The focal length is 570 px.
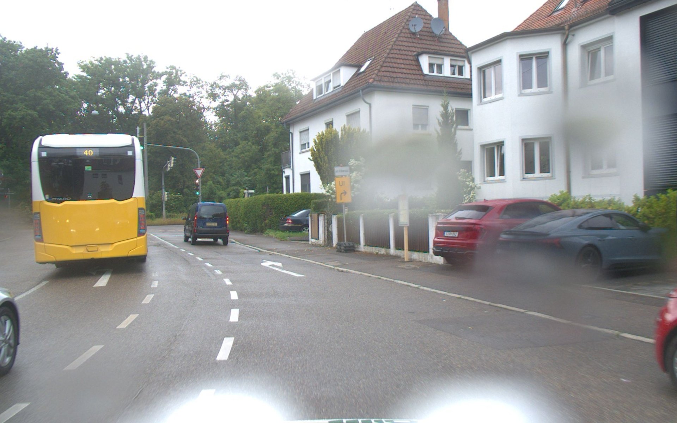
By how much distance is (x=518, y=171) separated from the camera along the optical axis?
21.8 metres

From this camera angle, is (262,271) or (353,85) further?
(353,85)

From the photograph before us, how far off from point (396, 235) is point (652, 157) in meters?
8.55

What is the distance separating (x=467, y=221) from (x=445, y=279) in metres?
1.58

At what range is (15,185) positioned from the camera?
58.1 meters

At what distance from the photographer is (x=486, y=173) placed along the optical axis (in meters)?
23.5

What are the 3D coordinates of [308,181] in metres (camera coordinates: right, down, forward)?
(-2.46, -1.72, 38.99)

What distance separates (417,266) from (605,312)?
7.00 m

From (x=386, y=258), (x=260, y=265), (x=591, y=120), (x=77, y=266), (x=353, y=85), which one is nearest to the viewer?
(x=77, y=266)

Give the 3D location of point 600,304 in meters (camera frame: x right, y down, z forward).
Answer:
(4.08, 1.46, 9.07)

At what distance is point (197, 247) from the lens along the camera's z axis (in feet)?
79.2

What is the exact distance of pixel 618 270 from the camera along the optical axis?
11.9 metres

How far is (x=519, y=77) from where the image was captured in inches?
857

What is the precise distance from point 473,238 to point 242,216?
2342 centimetres

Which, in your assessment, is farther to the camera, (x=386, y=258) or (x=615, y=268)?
(x=386, y=258)

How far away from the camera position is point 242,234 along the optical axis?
108ft

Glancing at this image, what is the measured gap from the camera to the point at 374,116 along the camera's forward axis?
1210 inches

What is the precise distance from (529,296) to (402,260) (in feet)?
21.8

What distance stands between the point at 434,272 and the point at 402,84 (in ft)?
62.4

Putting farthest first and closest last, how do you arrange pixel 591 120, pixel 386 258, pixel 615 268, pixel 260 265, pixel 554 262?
pixel 591 120, pixel 386 258, pixel 260 265, pixel 615 268, pixel 554 262

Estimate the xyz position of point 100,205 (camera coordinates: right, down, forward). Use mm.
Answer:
(-5871, -58, 13734)

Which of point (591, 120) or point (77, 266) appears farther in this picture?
point (591, 120)

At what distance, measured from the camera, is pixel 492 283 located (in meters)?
11.7
